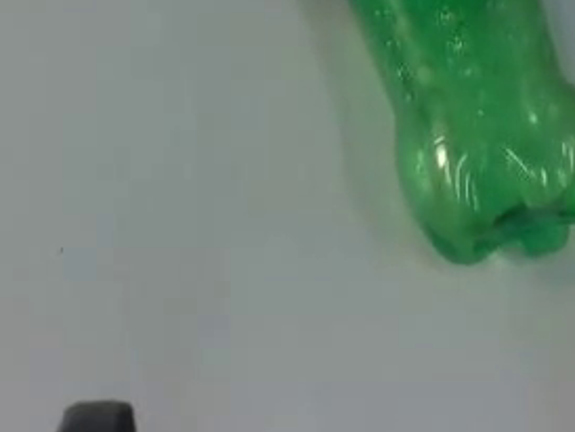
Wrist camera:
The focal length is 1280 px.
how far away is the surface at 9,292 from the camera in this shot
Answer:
approximately 399 millimetres
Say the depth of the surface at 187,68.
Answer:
approximately 436 millimetres
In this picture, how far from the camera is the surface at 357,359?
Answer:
approximately 398 millimetres
